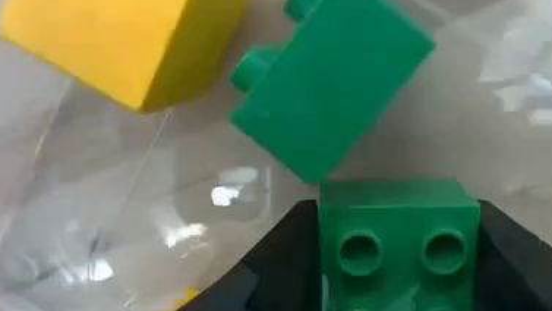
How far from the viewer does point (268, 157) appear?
0.117m

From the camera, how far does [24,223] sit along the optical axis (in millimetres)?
135

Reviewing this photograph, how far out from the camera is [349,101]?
75mm

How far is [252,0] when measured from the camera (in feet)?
0.354

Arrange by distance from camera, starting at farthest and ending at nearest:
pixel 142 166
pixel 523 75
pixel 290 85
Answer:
pixel 142 166, pixel 523 75, pixel 290 85

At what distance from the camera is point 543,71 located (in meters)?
0.098

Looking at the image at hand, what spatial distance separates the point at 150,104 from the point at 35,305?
85mm

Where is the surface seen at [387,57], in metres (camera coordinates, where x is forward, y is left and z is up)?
(0.072, -0.017, 0.015)

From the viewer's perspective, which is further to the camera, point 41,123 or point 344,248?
point 41,123

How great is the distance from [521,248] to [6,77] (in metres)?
0.123

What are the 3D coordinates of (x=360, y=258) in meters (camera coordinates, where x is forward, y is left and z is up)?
(0.088, -0.016, -0.019)

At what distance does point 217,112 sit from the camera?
116 mm

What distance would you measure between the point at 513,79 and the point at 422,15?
2.5cm

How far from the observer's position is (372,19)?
71 mm

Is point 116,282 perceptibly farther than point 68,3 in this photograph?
Yes

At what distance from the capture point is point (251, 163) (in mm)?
118

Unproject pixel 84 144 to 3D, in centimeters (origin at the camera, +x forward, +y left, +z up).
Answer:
(12.5, 4.7, 0.3)

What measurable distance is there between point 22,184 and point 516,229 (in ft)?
0.393

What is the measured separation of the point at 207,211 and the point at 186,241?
1.0 cm

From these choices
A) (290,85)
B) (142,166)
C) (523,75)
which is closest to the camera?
(290,85)

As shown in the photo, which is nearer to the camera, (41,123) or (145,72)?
(145,72)

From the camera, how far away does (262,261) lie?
0.076 m

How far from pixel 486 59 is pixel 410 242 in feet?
0.151
